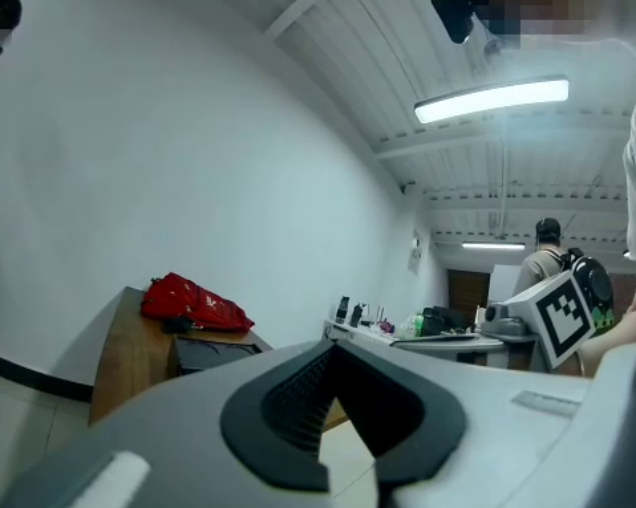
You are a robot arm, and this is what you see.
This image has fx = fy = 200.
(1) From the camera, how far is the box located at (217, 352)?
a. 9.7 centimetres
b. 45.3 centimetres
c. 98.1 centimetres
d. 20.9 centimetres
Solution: b.
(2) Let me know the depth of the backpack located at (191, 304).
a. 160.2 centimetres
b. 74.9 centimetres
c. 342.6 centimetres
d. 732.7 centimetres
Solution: b.
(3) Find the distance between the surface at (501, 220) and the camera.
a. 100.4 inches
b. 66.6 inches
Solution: a.
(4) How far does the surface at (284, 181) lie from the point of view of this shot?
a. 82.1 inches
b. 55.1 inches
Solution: b.
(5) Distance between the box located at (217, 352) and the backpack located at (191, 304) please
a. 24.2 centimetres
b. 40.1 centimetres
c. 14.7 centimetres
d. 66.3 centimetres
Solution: b.
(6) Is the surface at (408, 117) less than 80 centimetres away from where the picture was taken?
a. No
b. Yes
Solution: a.
